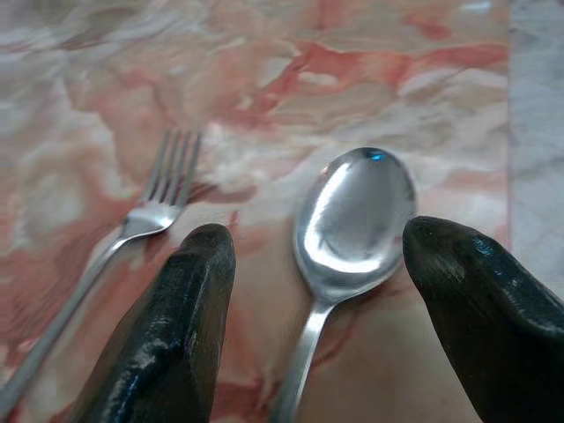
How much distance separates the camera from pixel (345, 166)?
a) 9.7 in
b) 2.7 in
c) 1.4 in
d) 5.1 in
d

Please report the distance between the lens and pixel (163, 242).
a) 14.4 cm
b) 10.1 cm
a

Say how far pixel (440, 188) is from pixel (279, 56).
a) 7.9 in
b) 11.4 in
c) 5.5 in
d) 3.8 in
c

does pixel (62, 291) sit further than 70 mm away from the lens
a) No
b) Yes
b

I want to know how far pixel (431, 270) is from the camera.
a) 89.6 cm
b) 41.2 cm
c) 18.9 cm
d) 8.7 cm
d

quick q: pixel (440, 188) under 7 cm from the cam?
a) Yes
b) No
b

